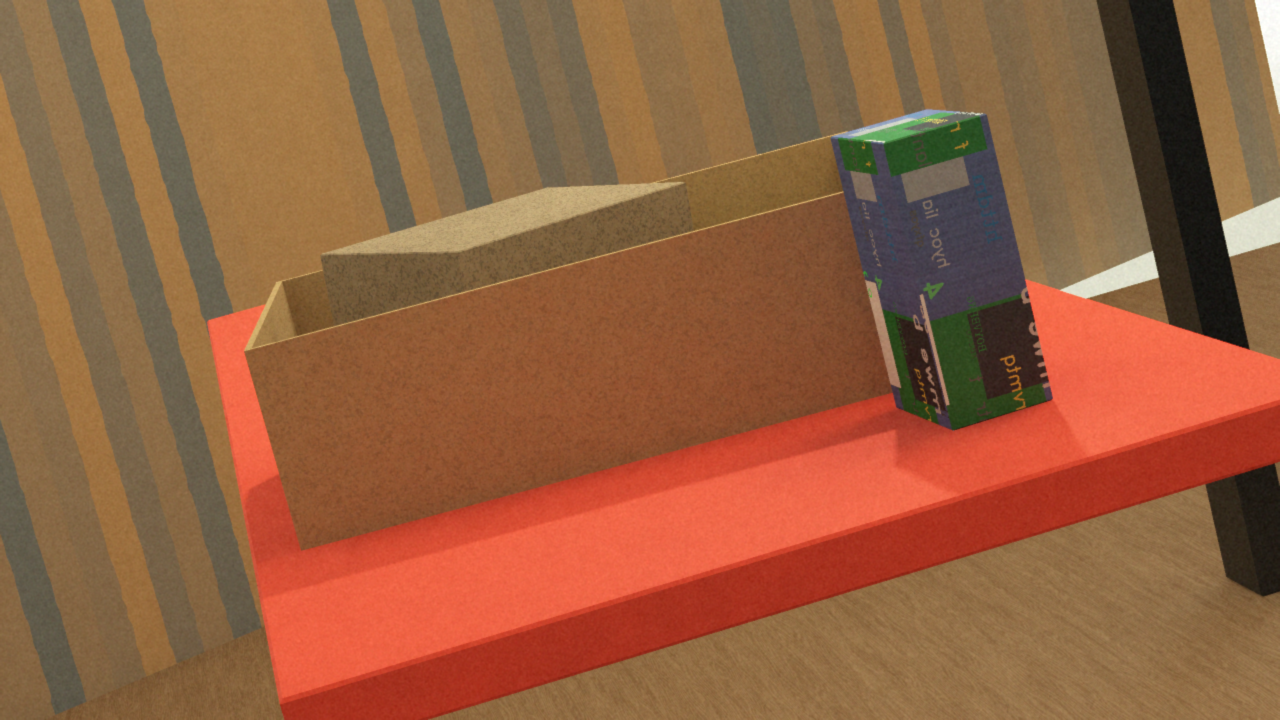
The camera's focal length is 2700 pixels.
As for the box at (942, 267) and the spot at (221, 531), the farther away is the spot at (221, 531).
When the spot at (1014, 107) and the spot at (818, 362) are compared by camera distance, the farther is the spot at (1014, 107).
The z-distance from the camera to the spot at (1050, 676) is 3.76 m.
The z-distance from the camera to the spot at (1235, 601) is 3.87 m.
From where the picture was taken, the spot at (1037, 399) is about 1.43 m away.
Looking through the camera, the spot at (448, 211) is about 5.47 m away.
